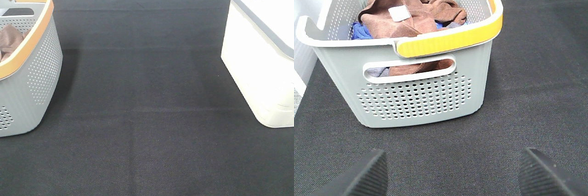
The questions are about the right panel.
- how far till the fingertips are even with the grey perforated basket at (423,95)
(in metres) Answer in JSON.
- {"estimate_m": 0.247}
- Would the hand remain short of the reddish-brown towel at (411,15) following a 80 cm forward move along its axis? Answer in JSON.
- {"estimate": false}
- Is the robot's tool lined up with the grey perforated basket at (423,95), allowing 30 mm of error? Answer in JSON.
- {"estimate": false}
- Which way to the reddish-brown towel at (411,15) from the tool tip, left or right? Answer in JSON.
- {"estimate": "left"}
